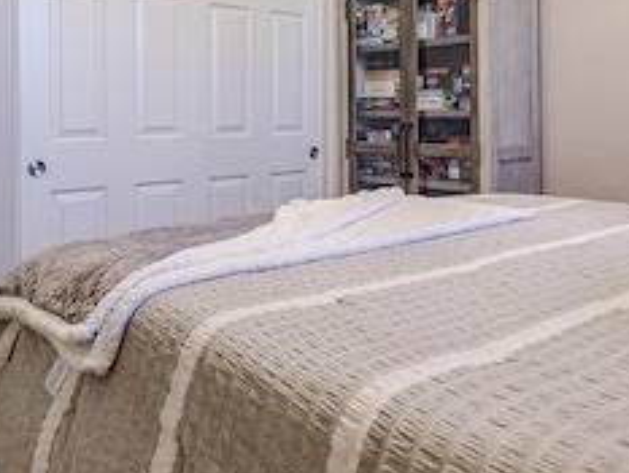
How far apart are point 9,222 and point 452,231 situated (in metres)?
1.76

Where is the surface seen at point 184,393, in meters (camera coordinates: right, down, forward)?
(-0.16, 0.19, 0.99)

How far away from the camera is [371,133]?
3.58 meters

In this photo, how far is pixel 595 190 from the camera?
3022 millimetres

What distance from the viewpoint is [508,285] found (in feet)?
3.92

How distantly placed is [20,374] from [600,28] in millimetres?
2540

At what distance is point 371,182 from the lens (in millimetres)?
3554

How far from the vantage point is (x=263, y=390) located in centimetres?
89

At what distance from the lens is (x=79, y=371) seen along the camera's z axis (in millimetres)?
1195

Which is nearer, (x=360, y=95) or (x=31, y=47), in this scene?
(x=31, y=47)

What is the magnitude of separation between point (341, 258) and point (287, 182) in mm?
2200

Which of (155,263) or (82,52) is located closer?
(155,263)

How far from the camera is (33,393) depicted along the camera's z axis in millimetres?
1348

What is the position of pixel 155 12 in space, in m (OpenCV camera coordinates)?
(-0.65, -0.95, 3.01)

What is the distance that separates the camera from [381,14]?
342 centimetres

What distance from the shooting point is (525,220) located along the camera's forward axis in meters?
1.83

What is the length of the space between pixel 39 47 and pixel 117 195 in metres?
0.64

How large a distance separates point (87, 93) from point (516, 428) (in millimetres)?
2526

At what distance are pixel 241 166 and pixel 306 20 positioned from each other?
816 mm

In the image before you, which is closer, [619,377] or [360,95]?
[619,377]

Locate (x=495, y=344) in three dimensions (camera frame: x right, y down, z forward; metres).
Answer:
(0.23, 0.13, 0.92)

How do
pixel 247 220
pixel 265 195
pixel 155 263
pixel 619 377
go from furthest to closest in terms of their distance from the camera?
pixel 265 195, pixel 247 220, pixel 155 263, pixel 619 377

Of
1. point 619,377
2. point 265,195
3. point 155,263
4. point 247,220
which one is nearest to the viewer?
point 619,377
